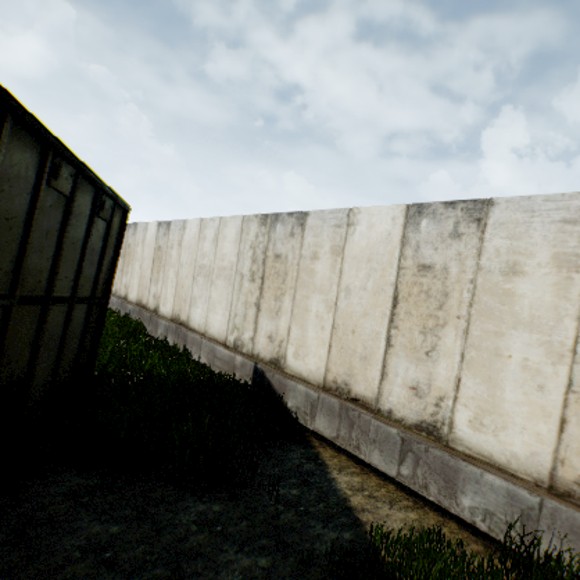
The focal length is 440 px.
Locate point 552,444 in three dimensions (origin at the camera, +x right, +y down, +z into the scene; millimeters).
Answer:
(2571, 1513, 4030)

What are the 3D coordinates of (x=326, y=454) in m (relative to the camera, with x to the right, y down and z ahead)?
(0.57, 2.50, 6.60)

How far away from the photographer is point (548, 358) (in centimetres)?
417

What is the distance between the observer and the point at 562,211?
425cm

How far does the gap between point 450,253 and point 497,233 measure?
25.5 inches

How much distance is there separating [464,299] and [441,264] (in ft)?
1.86

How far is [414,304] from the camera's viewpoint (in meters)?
5.72

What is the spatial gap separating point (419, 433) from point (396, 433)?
37cm

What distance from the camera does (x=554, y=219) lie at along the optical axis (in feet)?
14.1

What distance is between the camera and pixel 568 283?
4108 mm

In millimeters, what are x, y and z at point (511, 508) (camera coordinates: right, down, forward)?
(2277, 2250, 4254)

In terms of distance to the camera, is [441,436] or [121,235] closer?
[441,436]

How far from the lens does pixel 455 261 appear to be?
5251 mm

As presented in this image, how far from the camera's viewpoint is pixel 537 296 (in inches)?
171

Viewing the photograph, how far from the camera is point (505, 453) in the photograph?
14.5ft

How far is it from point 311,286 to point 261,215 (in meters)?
2.49

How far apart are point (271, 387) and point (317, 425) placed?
4.99ft

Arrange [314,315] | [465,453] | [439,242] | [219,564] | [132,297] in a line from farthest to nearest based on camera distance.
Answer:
[132,297] → [314,315] → [439,242] → [465,453] → [219,564]

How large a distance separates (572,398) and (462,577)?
197 centimetres

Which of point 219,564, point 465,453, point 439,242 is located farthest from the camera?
point 439,242

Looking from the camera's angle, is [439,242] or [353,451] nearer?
[439,242]

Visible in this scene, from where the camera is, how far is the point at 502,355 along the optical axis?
15.0 ft

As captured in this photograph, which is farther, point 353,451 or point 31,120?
point 353,451
